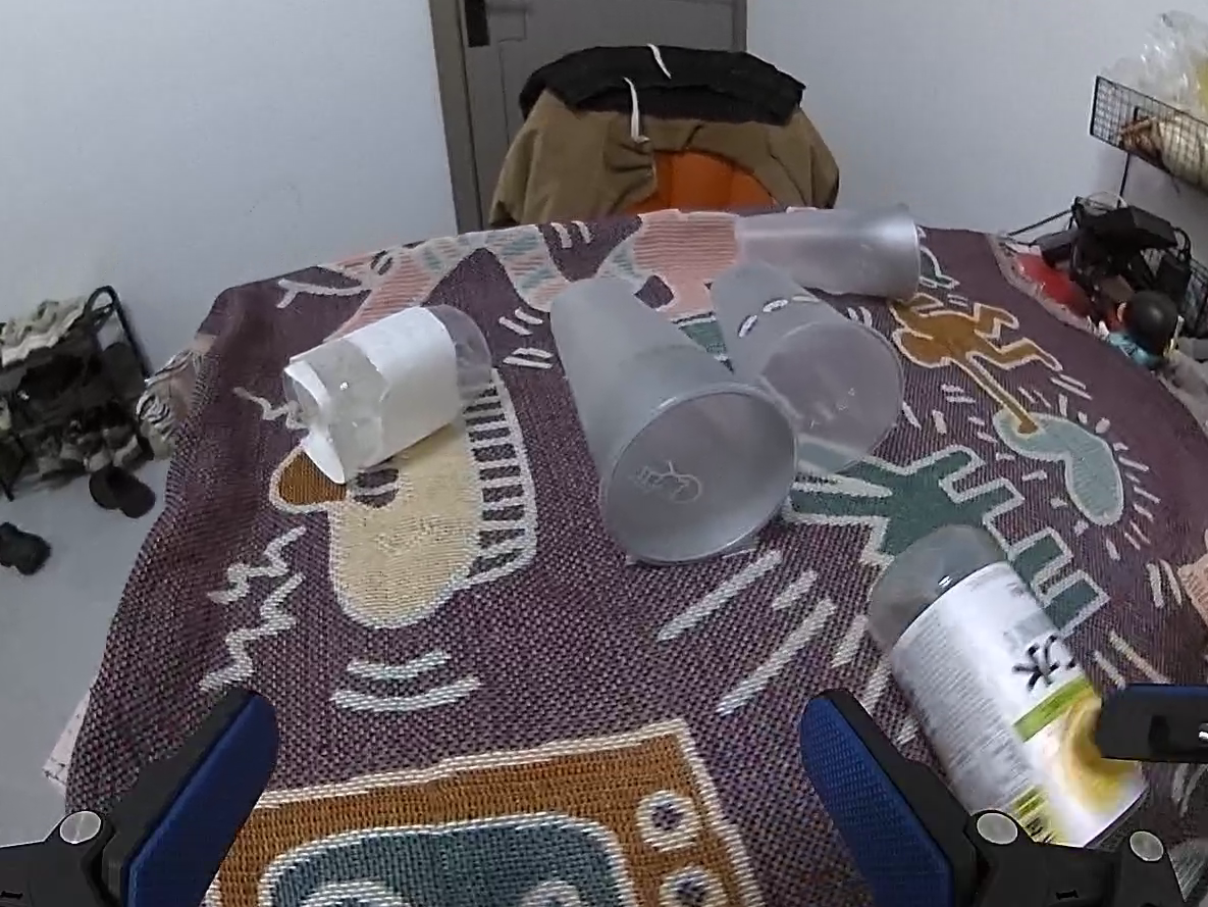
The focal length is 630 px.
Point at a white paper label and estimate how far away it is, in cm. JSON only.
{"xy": [383, 388], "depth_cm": 29.1}
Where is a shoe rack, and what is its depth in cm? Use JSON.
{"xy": [42, 393], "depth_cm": 135.5}
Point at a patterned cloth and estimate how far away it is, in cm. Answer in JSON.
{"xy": [490, 719], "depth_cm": 21.7}
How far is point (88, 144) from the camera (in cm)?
111.5
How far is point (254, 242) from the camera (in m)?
1.470
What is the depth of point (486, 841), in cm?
18.5
